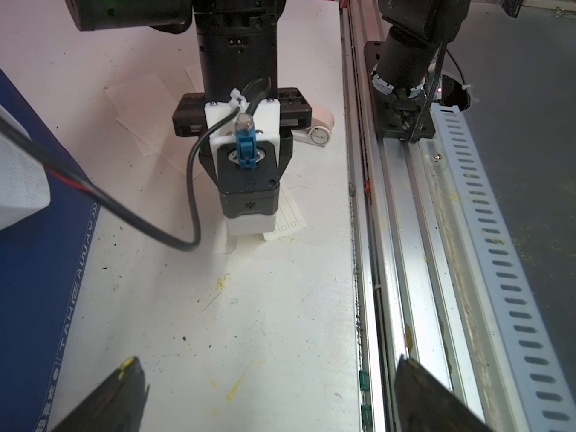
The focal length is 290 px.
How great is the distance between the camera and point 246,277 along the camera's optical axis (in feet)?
0.824

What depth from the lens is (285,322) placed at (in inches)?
9.25

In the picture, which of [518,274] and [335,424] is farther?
[518,274]

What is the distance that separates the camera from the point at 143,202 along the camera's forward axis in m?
0.280

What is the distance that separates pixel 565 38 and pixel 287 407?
703 millimetres

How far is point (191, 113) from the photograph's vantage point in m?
0.197

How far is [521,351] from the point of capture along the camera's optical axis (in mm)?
241

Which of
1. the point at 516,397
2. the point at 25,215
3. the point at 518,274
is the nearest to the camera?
the point at 25,215

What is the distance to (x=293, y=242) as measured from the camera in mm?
274

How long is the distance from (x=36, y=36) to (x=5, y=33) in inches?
2.06

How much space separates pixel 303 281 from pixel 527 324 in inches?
7.31

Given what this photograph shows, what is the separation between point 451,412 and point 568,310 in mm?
274

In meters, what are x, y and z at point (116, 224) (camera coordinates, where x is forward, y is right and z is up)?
(0.264, -0.166, -0.008)

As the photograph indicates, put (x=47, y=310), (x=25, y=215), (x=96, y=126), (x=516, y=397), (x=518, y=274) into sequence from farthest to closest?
(x=96, y=126)
(x=518, y=274)
(x=516, y=397)
(x=47, y=310)
(x=25, y=215)

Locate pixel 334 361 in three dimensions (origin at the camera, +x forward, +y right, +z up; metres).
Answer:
(0.224, 0.035, -0.104)

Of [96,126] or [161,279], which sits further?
[96,126]

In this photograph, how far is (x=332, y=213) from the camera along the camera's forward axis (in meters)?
0.296

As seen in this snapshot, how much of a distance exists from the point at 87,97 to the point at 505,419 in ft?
1.710

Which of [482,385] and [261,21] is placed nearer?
[261,21]

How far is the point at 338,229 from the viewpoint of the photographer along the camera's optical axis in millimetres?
286

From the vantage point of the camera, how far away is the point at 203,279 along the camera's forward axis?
0.806ft

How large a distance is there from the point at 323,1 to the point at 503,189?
0.450 meters

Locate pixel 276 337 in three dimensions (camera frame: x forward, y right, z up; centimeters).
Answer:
(22.8, -1.0, -9.0)
